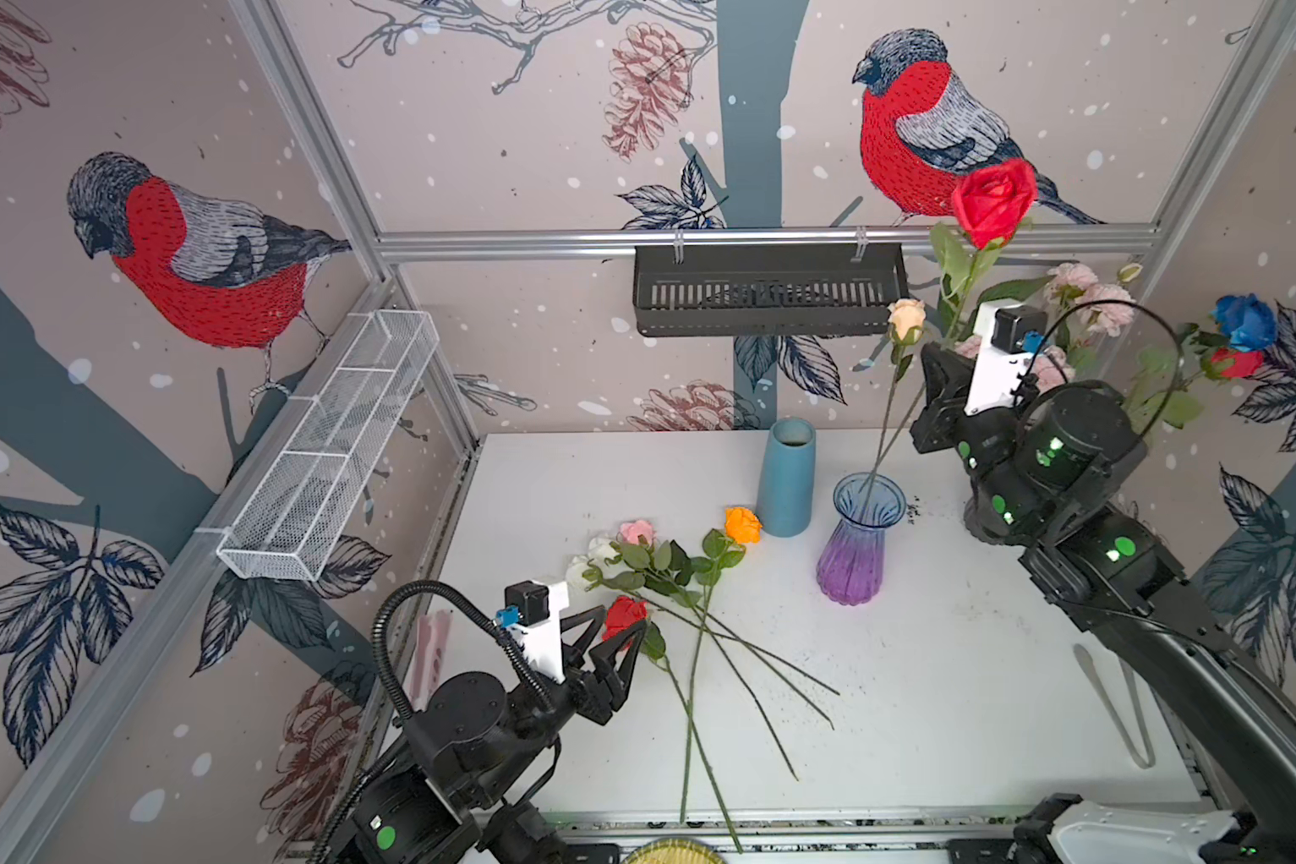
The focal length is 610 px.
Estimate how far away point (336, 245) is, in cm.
91.1
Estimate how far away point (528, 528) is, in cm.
109.5
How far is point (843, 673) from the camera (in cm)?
91.9
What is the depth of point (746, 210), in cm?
96.7
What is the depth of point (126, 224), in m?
0.596
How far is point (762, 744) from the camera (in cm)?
85.5
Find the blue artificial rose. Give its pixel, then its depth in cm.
(1246, 323), 72.9 cm
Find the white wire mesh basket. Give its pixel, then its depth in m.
(285, 538), 0.702 m
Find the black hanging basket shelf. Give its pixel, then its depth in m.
(742, 287), 1.103 m
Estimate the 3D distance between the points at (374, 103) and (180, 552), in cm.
62.7
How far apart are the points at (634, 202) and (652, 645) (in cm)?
68.3
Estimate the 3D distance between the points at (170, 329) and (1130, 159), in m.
1.239
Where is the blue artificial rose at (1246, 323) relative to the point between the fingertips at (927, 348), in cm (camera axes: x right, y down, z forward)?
41.7, -5.7, 11.9
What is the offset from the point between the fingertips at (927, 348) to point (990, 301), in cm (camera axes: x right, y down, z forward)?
1.6, -1.4, -10.8
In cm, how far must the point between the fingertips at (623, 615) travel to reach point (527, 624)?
13.3
